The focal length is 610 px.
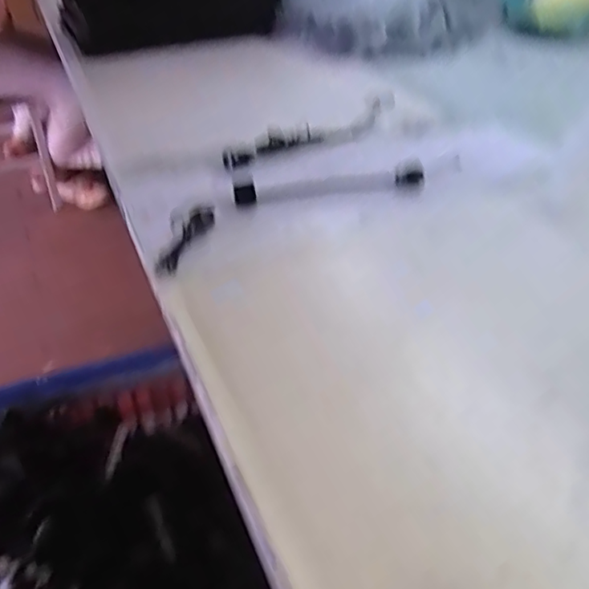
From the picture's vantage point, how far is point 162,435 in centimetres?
99.8

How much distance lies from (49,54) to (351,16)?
1.022 meters

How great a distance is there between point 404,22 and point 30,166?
4.613 ft

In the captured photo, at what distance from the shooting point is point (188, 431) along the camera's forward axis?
100.5cm

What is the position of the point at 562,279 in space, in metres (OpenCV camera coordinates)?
(0.269, -0.015, 0.608)

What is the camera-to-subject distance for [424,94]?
104.7cm

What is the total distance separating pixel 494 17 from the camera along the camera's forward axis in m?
1.358

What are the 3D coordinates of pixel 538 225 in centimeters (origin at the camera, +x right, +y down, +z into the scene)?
(27.6, -7.8, 68.4)

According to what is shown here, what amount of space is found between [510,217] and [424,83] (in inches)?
19.30

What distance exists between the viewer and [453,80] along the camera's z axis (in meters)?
1.100

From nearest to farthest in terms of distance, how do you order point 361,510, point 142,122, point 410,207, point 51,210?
point 361,510, point 410,207, point 142,122, point 51,210

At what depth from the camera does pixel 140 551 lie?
74.6 cm

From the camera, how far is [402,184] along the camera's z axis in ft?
2.488

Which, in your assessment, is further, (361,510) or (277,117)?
(277,117)

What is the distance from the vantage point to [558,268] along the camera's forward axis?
0.624 m

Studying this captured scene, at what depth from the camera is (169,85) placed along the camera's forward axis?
3.988ft

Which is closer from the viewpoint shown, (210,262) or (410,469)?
(410,469)

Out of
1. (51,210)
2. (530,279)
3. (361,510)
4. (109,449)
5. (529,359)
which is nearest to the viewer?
(361,510)

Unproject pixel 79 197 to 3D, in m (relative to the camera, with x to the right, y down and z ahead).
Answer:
(-0.736, -0.332, 2.077)

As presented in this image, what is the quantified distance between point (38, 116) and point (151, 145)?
947 mm

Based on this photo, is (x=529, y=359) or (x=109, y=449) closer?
(x=529, y=359)

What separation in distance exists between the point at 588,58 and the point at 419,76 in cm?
36.5

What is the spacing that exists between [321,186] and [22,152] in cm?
170.0
